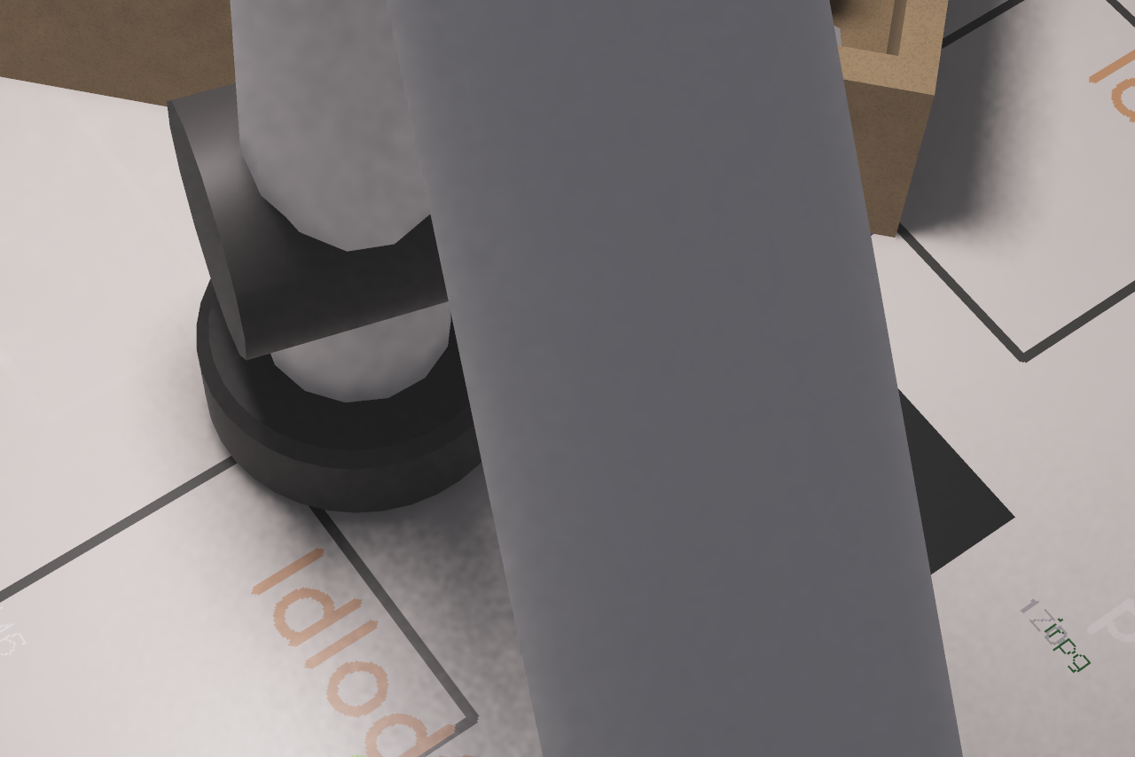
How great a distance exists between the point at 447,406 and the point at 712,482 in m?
0.397

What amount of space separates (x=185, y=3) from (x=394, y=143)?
20.1 cm

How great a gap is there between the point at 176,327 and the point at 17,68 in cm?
11.3

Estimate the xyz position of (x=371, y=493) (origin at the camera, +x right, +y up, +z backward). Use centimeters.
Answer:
(-5.7, -3.4, -68.3)

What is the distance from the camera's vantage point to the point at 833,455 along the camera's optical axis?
0.288 m

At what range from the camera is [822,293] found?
11.29 inches

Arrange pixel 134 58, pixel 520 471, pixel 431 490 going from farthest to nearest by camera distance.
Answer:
1. pixel 134 58
2. pixel 431 490
3. pixel 520 471

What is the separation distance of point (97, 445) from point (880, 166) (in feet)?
0.836

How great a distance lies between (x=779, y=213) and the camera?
0.926ft

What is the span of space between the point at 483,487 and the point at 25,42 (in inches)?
8.40

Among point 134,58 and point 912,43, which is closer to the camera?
point 912,43

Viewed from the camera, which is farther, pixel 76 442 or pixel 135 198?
pixel 135 198

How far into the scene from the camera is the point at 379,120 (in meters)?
0.534

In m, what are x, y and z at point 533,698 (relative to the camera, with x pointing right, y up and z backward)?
(-0.005, -0.042, -0.309)

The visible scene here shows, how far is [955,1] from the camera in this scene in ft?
2.644

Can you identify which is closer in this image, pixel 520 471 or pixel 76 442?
pixel 520 471

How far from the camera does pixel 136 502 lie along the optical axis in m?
0.696

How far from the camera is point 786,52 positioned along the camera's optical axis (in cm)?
28.3

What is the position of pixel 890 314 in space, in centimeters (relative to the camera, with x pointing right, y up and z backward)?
(10.2, 2.0, -73.9)

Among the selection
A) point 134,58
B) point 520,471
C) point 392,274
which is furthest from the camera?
point 134,58

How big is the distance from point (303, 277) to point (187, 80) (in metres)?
0.180

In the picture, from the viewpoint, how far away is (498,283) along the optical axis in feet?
0.943

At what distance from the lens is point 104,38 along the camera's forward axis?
0.746 m
